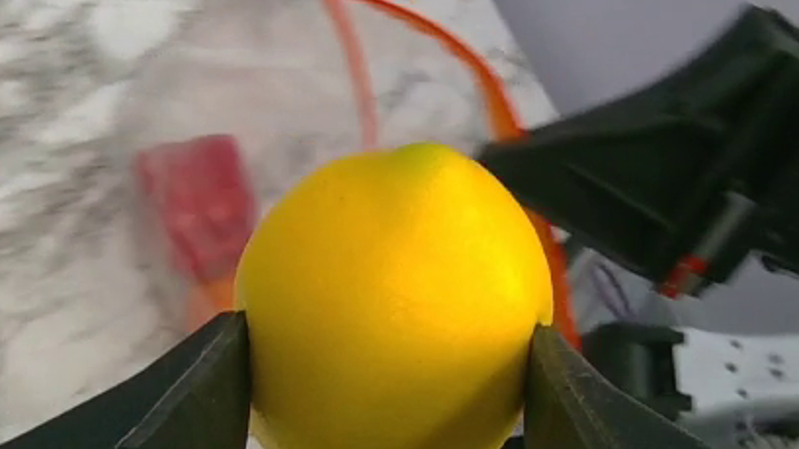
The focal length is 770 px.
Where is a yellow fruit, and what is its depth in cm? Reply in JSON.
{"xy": [395, 291], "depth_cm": 12.7}
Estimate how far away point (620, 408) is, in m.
0.098
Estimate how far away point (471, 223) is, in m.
0.133
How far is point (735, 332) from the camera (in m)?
0.863
